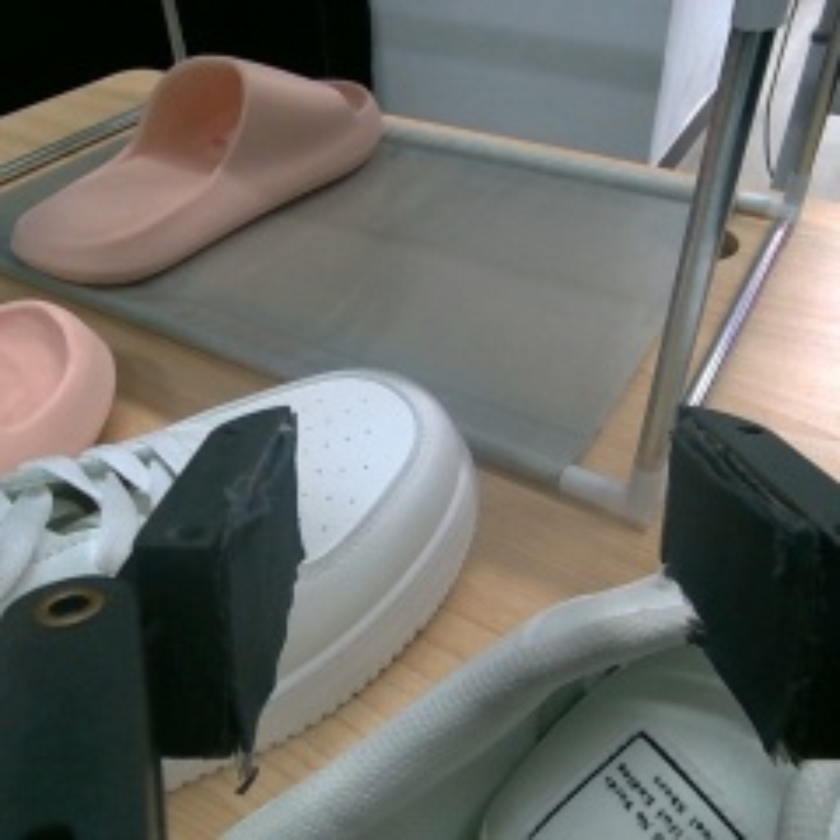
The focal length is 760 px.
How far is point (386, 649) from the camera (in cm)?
22.9
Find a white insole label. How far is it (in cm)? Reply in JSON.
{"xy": [638, 799], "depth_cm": 14.5}
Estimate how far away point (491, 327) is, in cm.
36.5
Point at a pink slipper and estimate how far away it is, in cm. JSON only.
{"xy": [253, 131], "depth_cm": 42.5}
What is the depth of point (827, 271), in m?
0.394
